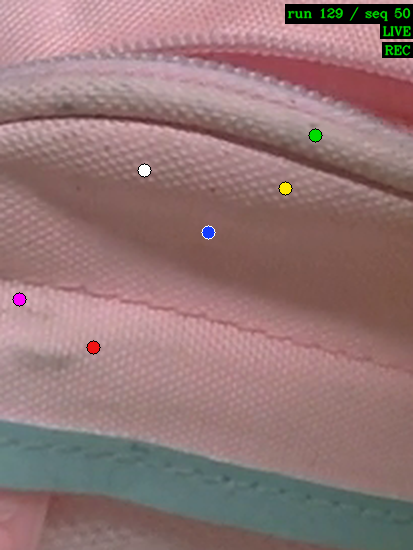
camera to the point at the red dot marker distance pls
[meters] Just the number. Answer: 0.089
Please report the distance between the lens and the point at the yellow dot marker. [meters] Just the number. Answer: 0.079
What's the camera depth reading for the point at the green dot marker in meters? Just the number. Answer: 0.077
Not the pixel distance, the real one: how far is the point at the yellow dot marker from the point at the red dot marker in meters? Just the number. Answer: 0.028
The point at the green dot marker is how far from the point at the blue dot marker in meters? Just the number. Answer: 0.016
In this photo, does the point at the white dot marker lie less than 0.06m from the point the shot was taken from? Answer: No
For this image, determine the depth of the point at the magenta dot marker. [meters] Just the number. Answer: 0.089
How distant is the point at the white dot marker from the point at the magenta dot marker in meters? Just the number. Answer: 0.022
